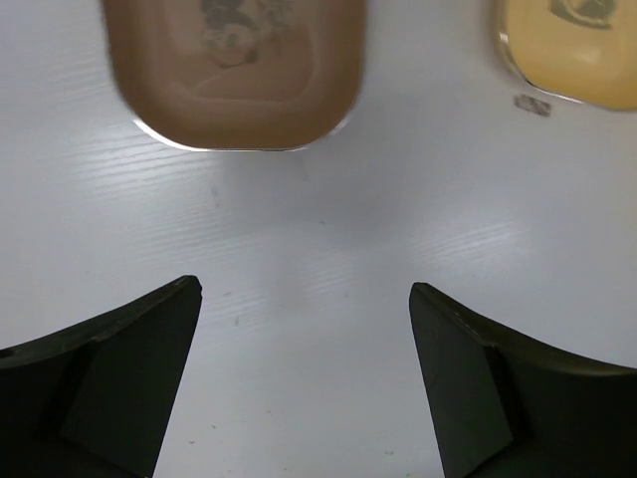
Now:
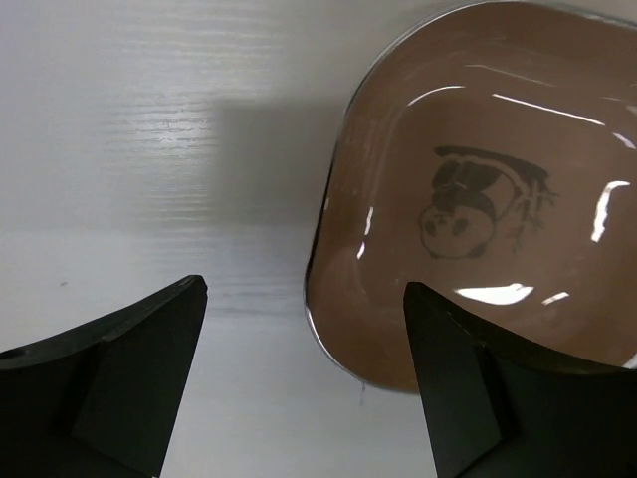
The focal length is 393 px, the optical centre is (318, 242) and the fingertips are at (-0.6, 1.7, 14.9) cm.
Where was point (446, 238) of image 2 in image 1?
[227, 50]
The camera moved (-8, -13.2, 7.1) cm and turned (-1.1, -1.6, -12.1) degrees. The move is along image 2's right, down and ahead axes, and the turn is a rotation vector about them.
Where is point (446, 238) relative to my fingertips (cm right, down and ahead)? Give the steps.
In image 1: (227, 50)
Lens distortion: small
Without the rotation = (227, 50) rotated by (1.1, 1.6, 12.1) degrees = (281, 28)
Parallax in y = 28 − 238 = -210 px
Pixels from centre = 28 − 242 = -214 px
Depth = (focal length × move down − pixels from centre × move ahead) ÷ parallax = (393 × (-13.2) − (-214) × 7.1) ÷ (-210) = (-5187.6 − (-1519.4)) ÷ (-210) = -3668.2 ÷ (-210) = 17.5 cm
Right of the camera = (x − centre x) × depth ÷ focal length = (446 − 318) × 17.5 ÷ 393 = 5.7 cm
Down from the camera = (y − centre y) × depth ÷ focal length = (238 − 242) × 17.5 ÷ 393 = -0.2 cm
Offset = (right, down, depth) − fingertips = (5.7, -0.2, 17.5) − (-0.6, 1.7, 14.9) = (6.3, -1.9, 2.6) cm
Between the fingers? no
